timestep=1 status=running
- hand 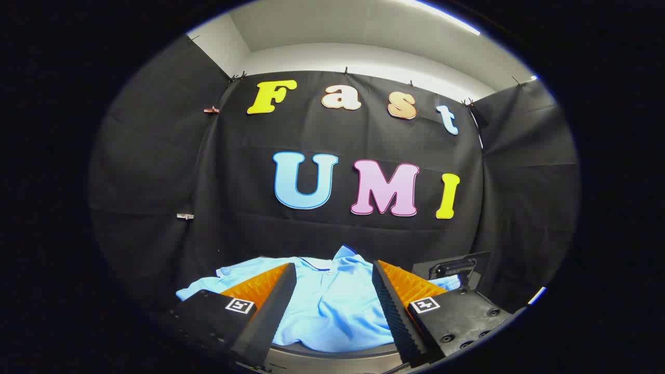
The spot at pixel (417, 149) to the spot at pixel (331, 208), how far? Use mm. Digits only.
666
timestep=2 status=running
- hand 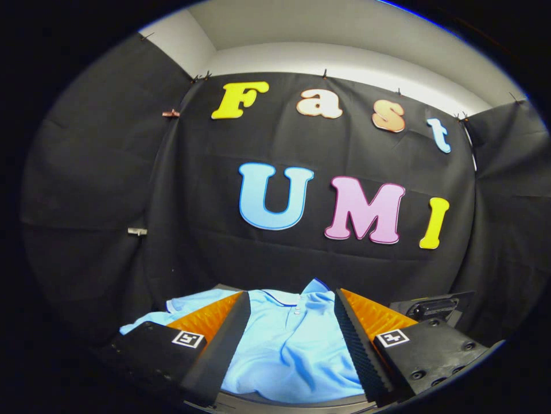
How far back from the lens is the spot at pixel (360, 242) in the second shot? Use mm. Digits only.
816
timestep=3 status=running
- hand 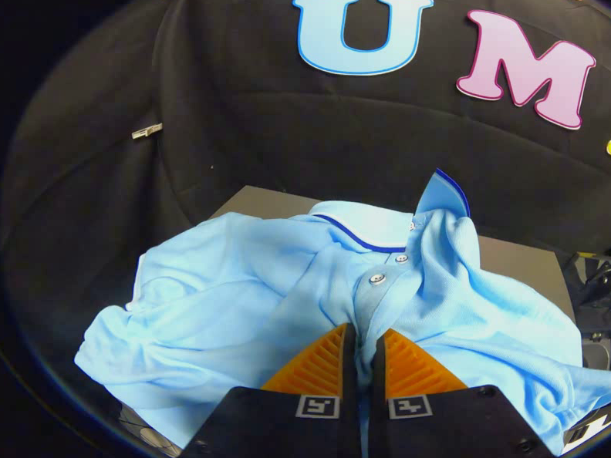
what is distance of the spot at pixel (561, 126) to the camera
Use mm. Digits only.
363
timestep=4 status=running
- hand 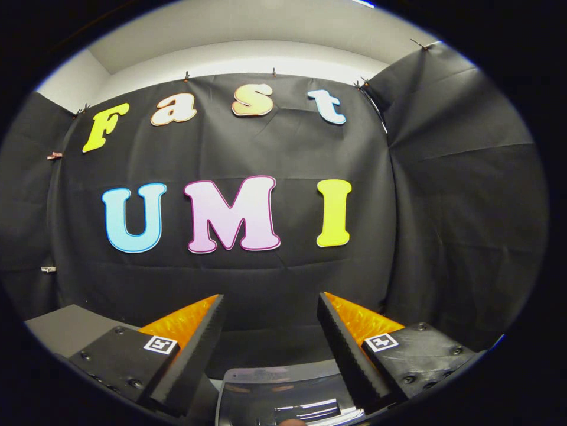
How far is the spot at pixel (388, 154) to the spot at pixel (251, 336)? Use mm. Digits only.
1207
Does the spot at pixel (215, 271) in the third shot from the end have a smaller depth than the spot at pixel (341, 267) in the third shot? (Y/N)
N.
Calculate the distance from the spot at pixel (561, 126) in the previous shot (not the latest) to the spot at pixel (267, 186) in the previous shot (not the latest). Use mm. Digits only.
1036
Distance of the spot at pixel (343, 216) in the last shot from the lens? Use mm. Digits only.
797
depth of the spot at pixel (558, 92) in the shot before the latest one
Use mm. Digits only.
303
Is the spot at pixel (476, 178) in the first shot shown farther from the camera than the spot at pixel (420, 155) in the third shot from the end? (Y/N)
Y.
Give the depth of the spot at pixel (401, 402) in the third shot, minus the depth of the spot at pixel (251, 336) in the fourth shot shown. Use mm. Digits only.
-593
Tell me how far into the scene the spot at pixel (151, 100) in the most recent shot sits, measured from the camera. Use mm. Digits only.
718
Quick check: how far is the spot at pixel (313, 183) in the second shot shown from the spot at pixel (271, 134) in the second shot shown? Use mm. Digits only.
365
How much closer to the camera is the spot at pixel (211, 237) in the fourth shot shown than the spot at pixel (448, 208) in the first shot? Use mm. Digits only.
222
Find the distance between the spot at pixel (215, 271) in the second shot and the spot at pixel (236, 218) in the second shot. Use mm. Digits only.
358
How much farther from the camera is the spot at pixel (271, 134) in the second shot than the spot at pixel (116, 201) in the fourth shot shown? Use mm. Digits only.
285
